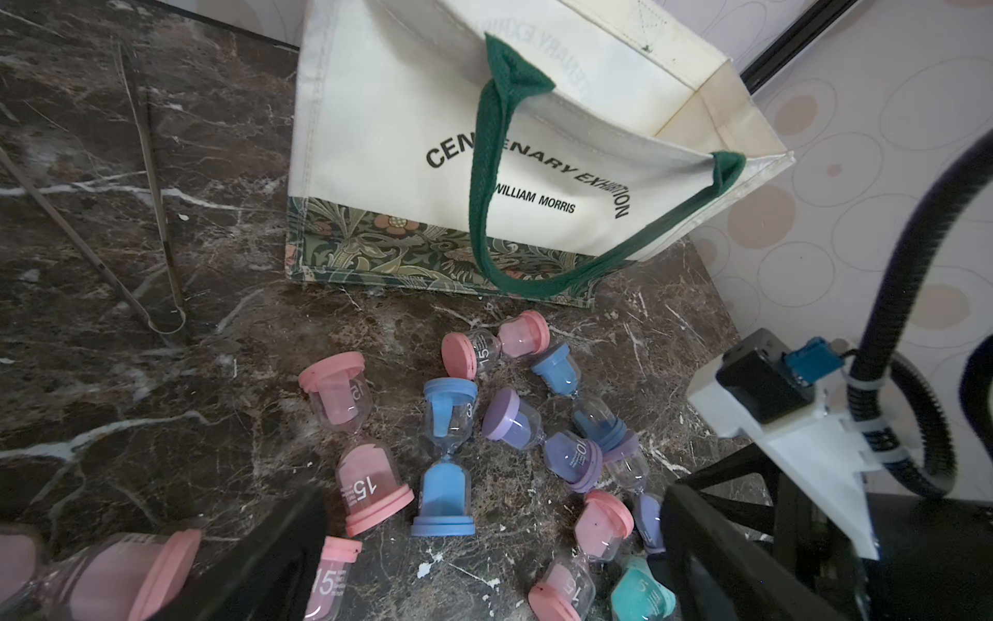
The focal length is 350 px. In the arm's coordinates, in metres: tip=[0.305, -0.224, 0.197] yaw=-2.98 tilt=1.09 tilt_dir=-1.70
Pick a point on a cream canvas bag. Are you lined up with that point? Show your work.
Cream canvas bag: pixel (483, 134)
Spot straight below the gripper: (371, 522)
Gap right in the picture ~ -0.008 m, after correcting for the viewing angle (in raw pixels, the point is right of the landing spot)
Gap up in the picture ~ 0.145 m
Picture right, in the arm's axes = (cos(yaw), sin(yaw)) = (cos(-2.98), sin(-2.98)) = (-0.987, -0.161)
Picture up, in the arm's axes = (-sin(yaw), cos(yaw)) = (0.161, -0.987)
Move = gap right * picture right + gap up * picture up = -0.008 * (-0.987, -0.161) + 0.145 * (0.161, -0.987) = (0.031, -0.142) m
New position = tip + move = (0.305, -0.224) + (0.031, -0.142) = (0.336, -0.366) m
Length of the move = sqrt(0.031**2 + (-0.142)**2) = 0.145 m
Lined up (within 0.02 m)? 0.145 >= 0.02, so no
